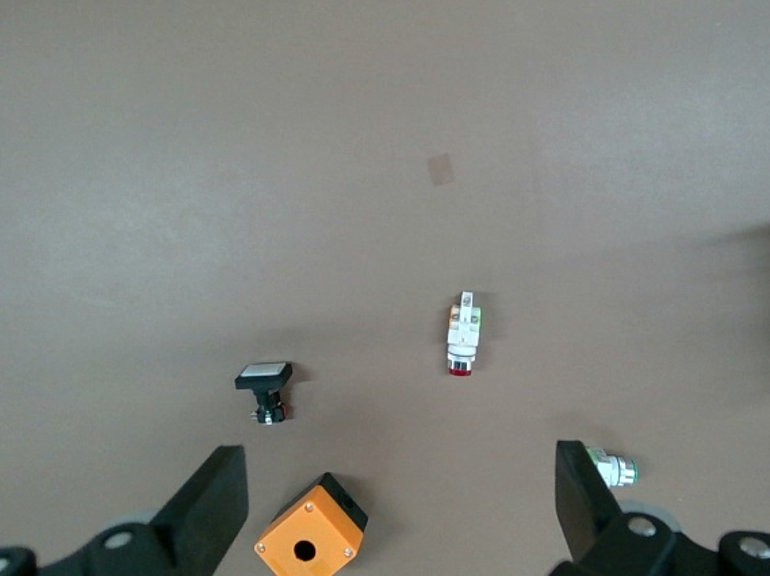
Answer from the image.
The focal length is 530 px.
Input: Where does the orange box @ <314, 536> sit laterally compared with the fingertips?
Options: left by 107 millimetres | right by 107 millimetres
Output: left by 107 millimetres
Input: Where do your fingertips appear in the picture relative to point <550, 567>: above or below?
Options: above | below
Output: above
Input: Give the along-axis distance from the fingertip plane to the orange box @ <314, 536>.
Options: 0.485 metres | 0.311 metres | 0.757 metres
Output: 0.311 metres
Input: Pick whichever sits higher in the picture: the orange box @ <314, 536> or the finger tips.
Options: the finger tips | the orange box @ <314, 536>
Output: the finger tips
